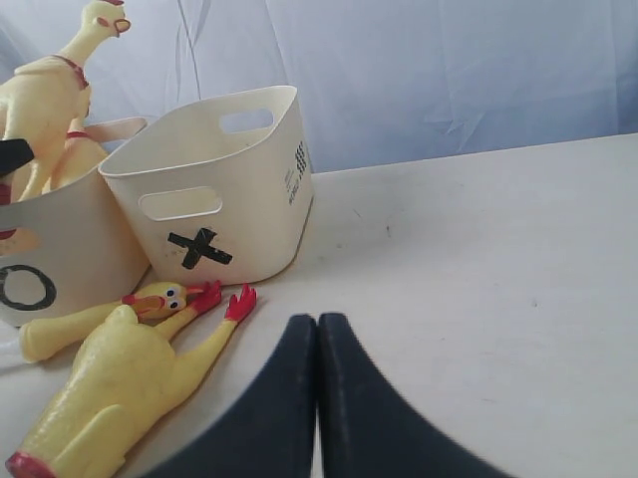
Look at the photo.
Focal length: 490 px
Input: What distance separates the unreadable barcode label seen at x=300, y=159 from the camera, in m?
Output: Estimated at 0.562 metres.
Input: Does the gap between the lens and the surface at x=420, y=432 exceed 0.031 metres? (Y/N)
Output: Y
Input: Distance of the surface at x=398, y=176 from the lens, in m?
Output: The depth is 0.641 metres.
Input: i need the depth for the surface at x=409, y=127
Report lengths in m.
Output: Close to 0.786 metres.
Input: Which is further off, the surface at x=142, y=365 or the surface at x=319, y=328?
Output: The surface at x=142, y=365 is farther.
